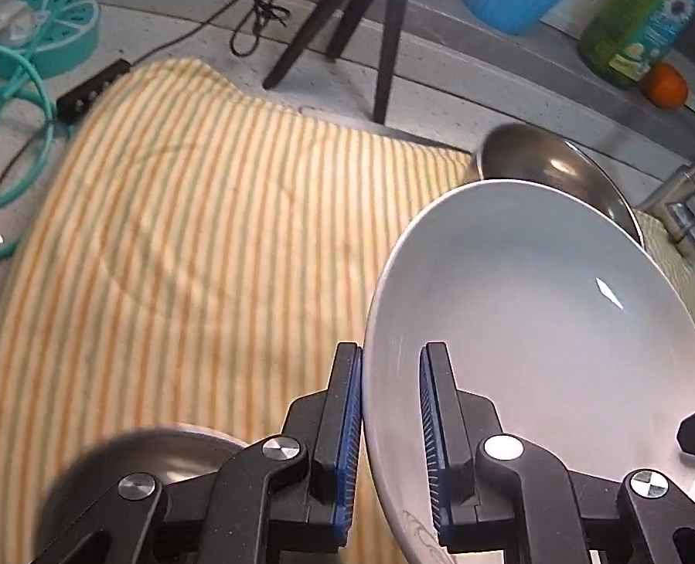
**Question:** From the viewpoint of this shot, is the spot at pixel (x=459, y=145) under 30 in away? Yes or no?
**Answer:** Yes.

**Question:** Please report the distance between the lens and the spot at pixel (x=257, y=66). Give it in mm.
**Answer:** Its depth is about 407 mm.

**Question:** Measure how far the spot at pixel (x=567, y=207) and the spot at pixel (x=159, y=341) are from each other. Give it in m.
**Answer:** About 0.201 m, straight-line.

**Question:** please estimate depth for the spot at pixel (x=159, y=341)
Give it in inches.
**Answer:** It's 8.9 in away.

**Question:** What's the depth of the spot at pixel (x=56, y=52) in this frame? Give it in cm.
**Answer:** Depth: 30.2 cm.

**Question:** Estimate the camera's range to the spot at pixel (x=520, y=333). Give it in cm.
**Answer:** Somewhere near 17.4 cm.

